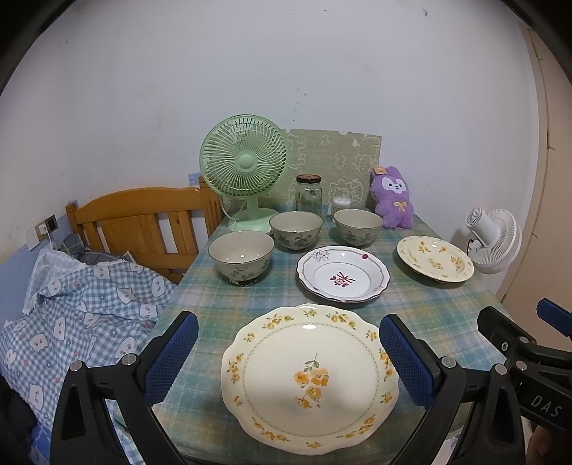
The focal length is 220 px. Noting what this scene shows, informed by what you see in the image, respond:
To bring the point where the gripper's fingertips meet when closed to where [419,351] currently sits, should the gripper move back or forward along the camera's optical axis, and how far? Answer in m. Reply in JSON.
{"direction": "back", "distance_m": 0.059}

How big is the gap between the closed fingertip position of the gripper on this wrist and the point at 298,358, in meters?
0.17

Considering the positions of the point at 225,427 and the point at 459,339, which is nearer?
the point at 225,427

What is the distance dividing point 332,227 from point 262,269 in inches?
12.39

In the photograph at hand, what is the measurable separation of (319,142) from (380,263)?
45.5 cm

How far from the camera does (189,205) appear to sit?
734mm

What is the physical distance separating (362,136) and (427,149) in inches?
10.42

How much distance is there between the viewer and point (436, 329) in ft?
0.95

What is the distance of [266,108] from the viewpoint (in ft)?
1.96

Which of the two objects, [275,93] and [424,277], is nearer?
[424,277]

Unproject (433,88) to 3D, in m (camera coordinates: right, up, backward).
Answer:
(0.532, 0.591, -0.502)

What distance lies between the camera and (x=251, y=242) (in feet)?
1.47

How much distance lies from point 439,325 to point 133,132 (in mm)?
1084

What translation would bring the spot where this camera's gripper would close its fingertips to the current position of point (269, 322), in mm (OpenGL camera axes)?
(-26, -67, -167)

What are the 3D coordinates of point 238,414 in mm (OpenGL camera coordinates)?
(-50, -167, -174)

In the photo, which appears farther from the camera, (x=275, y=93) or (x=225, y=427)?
(x=275, y=93)

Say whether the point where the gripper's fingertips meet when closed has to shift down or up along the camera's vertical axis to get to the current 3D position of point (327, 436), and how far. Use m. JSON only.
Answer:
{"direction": "down", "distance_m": 0.156}

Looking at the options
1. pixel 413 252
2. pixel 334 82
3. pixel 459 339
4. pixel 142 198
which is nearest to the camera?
pixel 459 339

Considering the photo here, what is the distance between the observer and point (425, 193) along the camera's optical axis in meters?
0.71

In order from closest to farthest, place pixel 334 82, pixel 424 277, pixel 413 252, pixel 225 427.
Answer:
pixel 225 427
pixel 424 277
pixel 413 252
pixel 334 82

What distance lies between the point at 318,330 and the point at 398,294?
18.6 centimetres

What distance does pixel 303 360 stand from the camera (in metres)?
0.26

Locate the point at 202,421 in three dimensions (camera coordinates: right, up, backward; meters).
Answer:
(-0.101, -0.202, -0.185)

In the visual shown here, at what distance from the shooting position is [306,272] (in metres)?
0.41

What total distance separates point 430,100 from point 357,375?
2.866 feet

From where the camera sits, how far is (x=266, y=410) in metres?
0.20

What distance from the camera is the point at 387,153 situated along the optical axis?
65.4 centimetres
